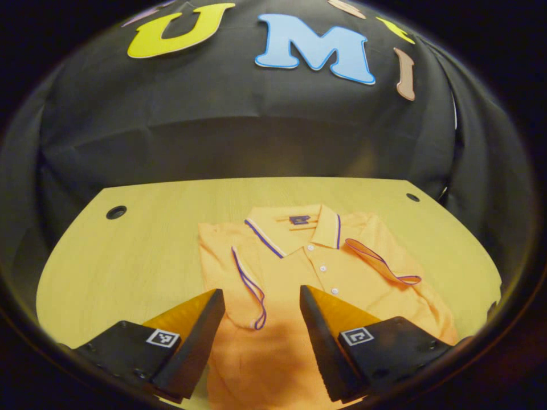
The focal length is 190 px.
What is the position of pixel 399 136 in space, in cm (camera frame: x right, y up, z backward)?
(46.6, 28.6, -50.4)

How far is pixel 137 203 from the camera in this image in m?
0.343

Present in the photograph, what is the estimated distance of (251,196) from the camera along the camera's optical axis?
1.315 feet

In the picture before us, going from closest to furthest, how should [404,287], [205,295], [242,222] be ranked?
[205,295]
[404,287]
[242,222]

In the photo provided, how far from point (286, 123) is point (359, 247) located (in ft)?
1.231

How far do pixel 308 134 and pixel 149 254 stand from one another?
0.480 meters

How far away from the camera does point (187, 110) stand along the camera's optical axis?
37.1 centimetres

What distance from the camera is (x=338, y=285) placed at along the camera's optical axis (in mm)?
214

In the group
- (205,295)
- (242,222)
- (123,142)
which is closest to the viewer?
(205,295)

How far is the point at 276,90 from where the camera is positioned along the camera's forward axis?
375 mm

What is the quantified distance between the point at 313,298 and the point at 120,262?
0.284m

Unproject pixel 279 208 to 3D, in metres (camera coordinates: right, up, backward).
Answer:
(0.012, -0.007, -0.350)

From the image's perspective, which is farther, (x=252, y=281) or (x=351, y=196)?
(x=351, y=196)

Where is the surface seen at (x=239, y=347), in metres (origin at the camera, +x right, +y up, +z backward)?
(-0.033, -0.169, -0.132)

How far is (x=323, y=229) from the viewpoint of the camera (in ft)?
0.997

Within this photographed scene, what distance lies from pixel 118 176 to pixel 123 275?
42.7 cm

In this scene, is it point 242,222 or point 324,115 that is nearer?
point 242,222

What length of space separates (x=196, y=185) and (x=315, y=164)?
339 mm

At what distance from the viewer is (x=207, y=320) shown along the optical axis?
0.087 meters

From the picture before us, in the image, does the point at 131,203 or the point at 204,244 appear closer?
the point at 204,244

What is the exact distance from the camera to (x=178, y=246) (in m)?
0.252

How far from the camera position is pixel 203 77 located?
0.327 meters

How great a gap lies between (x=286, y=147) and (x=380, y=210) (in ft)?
1.010
